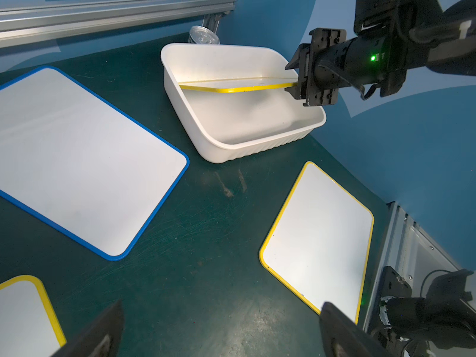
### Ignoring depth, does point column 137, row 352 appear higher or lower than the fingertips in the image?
lower

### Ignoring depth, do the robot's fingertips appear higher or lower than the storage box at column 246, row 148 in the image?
lower

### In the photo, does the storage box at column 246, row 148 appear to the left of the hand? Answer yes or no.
no

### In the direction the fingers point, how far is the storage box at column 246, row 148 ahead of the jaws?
29.3cm

